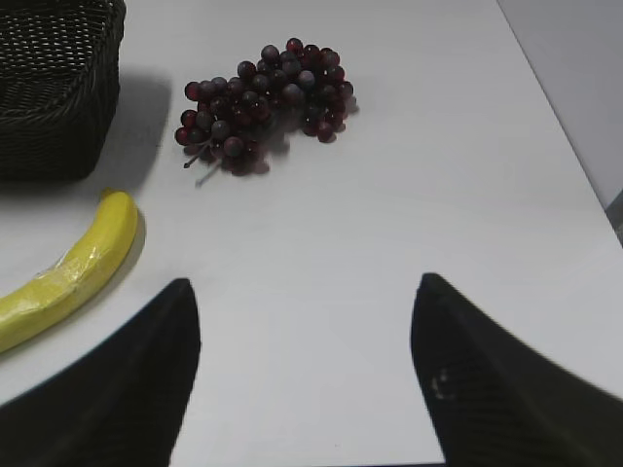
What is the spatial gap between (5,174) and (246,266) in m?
0.23

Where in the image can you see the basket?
(58, 97)

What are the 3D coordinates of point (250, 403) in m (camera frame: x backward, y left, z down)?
(-0.322, 0.042, 0.126)

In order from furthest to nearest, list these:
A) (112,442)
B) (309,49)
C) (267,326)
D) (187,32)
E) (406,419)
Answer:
(187,32) > (309,49) > (267,326) > (406,419) > (112,442)

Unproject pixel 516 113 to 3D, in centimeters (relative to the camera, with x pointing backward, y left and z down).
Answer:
(-50.5, -21.3, -10.8)

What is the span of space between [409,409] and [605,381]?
0.455 feet

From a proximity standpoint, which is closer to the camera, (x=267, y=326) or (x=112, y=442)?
(x=112, y=442)

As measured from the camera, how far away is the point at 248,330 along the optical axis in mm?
354

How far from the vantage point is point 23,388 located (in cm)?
32.9

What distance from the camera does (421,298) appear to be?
0.11m

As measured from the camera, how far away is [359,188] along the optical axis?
44.2cm

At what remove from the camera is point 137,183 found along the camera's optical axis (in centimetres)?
44.5

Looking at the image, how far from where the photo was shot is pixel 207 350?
0.34 m

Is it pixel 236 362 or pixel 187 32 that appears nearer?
pixel 236 362

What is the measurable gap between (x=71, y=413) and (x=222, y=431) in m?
0.27

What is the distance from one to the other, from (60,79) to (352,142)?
32.2 centimetres

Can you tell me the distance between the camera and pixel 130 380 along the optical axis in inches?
3.03

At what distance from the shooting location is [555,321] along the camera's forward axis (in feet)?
1.18
